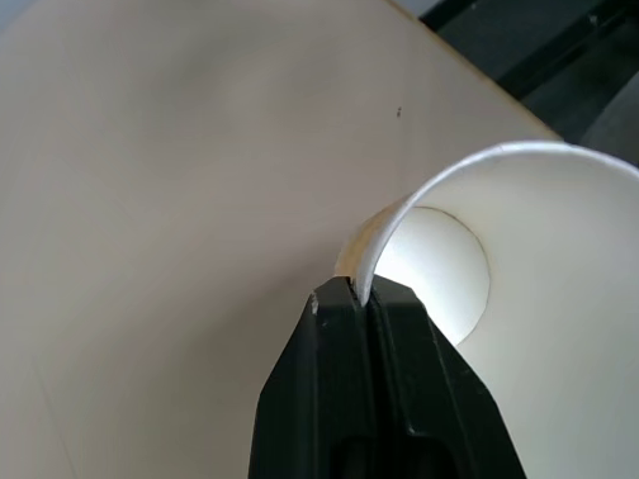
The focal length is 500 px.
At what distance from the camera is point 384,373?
0.065 metres

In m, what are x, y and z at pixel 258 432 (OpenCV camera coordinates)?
(-0.008, 0.025, 0.063)

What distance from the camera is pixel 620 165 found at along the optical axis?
0.282ft

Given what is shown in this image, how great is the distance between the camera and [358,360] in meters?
0.067

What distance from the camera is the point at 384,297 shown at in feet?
0.259

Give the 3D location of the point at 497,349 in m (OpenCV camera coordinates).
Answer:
(0.054, 0.033, 0.151)

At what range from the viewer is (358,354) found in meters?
0.067

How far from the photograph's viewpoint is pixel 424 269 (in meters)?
0.159

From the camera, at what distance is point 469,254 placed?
6.31 inches

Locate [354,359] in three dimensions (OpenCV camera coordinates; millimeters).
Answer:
(5, 16, 67)

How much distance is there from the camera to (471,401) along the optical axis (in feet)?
0.208

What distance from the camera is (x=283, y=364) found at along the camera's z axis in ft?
0.227
